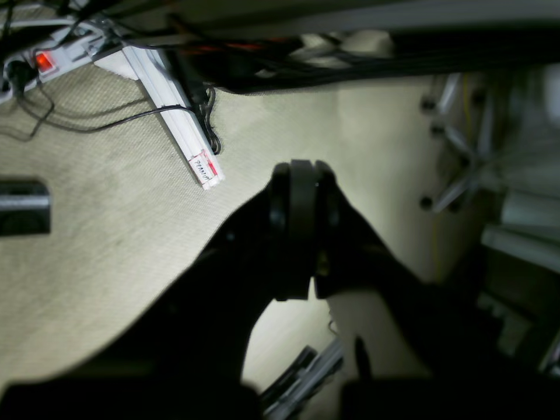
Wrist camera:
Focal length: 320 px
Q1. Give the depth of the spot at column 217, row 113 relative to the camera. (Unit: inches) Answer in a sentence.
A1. From where the picture was taken, the spot at column 217, row 113 is about 24.3 in away.

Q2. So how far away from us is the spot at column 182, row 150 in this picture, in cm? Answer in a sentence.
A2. Seen from the camera, the spot at column 182, row 150 lies at a depth of 60.2 cm.

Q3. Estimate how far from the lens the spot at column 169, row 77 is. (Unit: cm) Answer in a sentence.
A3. The spot at column 169, row 77 lies at roughly 55.0 cm from the camera.

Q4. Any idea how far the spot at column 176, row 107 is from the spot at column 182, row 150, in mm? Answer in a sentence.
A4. Taking depth into account, the spot at column 176, row 107 and the spot at column 182, row 150 are 77 mm apart.

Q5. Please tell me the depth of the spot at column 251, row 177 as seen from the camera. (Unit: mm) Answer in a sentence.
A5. The camera sees the spot at column 251, row 177 at a depth of 704 mm.

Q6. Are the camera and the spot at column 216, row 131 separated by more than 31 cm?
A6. Yes

